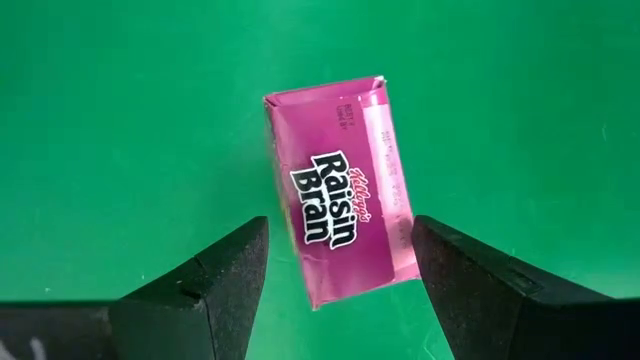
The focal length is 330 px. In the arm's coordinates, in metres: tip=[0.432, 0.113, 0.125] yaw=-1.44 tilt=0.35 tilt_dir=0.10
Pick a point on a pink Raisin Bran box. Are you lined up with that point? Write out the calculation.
Pink Raisin Bran box: pixel (340, 190)
Where the gripper would land: (349, 232)
Error right in the image ≈ -0.003 m
Error up in the image ≈ 0.015 m
Image right, in the arm's axes = (cos(yaw), sin(yaw)) = (cos(-1.44), sin(-1.44)) = (0.130, -0.991)
Image up, in the arm's axes = (-sin(yaw), cos(yaw)) = (0.991, 0.130)
Move = error right × image right + error up × image up = -0.003 × (0.130, -0.991) + 0.015 × (0.991, 0.130) = (0.014, 0.005) m
New position = tip + move = (0.432, 0.113) + (0.014, 0.005) = (0.446, 0.118) m
Distance to move = √(0.014² + 0.005²) = 0.015 m
Lined up (within 0.02 m)? 0.015 < 0.02, so yes
